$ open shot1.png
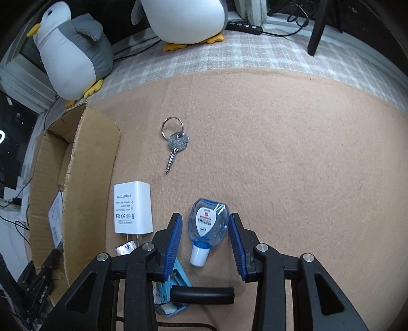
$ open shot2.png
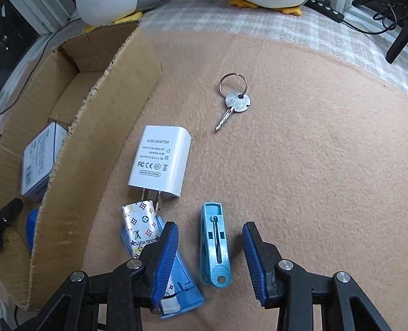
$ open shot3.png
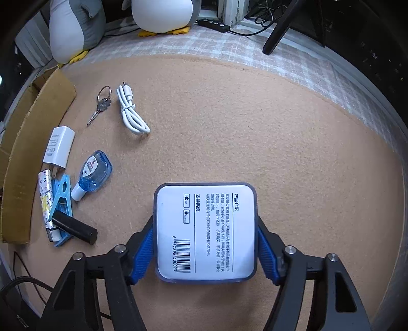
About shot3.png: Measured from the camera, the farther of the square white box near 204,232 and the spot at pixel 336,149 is the spot at pixel 336,149.
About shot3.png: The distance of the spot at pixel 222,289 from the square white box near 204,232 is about 6 centimetres.
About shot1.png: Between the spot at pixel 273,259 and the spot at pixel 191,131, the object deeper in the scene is the spot at pixel 191,131.
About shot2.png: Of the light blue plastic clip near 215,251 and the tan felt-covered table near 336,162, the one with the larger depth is the tan felt-covered table.
